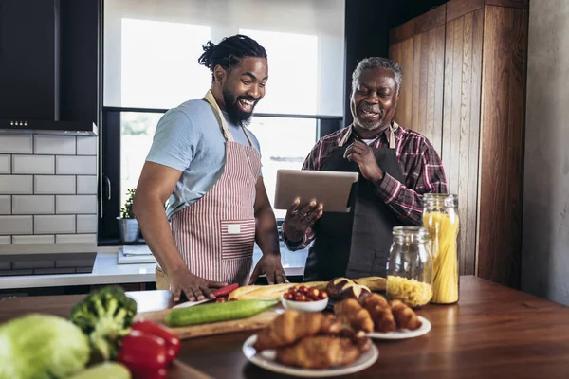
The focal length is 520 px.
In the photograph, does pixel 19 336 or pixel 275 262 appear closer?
pixel 19 336

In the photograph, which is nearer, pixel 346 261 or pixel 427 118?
pixel 346 261

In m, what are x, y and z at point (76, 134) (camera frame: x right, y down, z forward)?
(-1.11, -0.30, 2.78)

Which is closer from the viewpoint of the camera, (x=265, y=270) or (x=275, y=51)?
(x=265, y=270)

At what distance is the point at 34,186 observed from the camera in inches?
111

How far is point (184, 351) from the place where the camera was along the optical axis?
1.01 metres

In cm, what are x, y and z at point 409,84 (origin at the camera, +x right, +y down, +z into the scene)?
(75, -63, 314)

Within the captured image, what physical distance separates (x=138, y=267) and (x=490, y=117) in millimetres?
1823

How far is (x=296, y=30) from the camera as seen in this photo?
3203 millimetres

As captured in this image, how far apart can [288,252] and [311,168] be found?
0.94m

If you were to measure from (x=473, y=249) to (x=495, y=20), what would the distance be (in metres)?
1.10

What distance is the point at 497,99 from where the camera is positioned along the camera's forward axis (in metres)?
2.50

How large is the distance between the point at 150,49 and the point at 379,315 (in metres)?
2.34

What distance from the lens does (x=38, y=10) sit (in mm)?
2535

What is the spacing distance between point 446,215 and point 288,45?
2098mm

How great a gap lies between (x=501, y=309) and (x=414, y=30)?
2136 mm

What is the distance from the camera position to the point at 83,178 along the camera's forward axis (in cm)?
288

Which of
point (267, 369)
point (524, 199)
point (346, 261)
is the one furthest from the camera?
point (524, 199)

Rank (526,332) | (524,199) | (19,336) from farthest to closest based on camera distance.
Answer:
(524,199) → (526,332) → (19,336)

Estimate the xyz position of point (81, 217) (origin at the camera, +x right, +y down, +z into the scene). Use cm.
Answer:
(-112, 15, 288)

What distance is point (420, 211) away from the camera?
187 centimetres

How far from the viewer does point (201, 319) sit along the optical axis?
1.11 meters

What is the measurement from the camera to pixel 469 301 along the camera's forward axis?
143 cm
